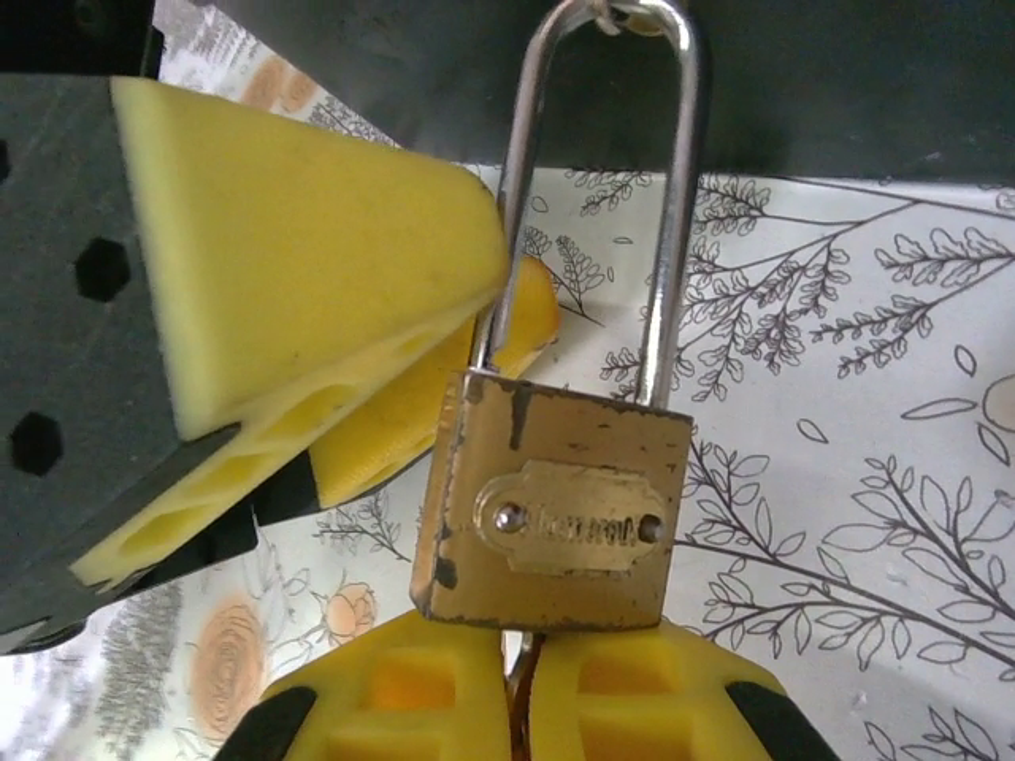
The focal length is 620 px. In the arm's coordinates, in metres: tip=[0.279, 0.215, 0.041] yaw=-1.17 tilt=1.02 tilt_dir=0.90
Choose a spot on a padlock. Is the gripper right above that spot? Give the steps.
Padlock: pixel (555, 516)
Where the gripper would land: (616, 620)
Gap right in the image ~ 0.023 m (measured in the arm's xy plane; from this camera angle, the point appears left of the landing spot)
Gap up in the image ~ 0.009 m
Image right, in the arm's axes = (cos(yaw), sin(yaw)) = (cos(-1.17), sin(-1.17)) = (0.390, -0.921)
Image up, in the arm's axes = (-sin(yaw), cos(yaw)) = (0.921, 0.390)
Move = gap right * image right + gap up * image up = 0.023 * (0.390, -0.921) + 0.009 * (0.921, 0.390) = (0.017, -0.018) m
Target = tip + move = (0.279, 0.215) + (0.017, -0.018) = (0.296, 0.197) m
Distance to move = sqrt(0.017**2 + (-0.018)**2) = 0.025 m
Lined up (within 0.02 m)? 0.025 >= 0.02, so no
